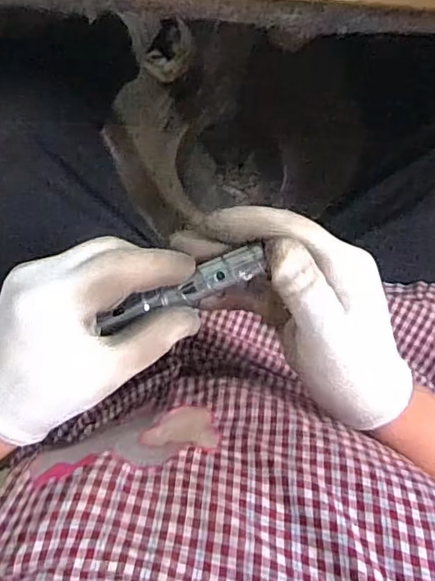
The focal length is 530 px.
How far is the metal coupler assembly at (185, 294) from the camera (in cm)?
29.0
